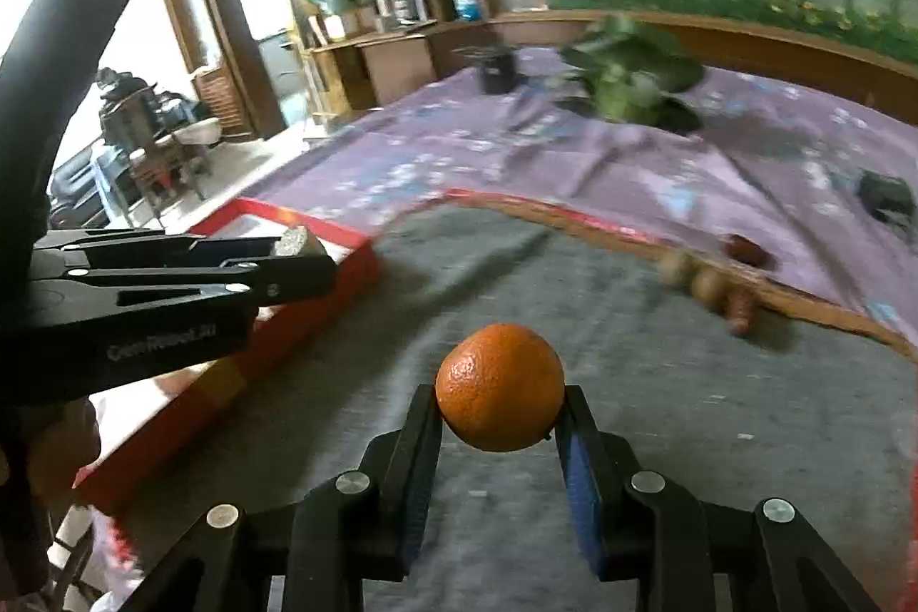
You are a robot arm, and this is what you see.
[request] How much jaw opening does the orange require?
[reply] ~3.2 cm.
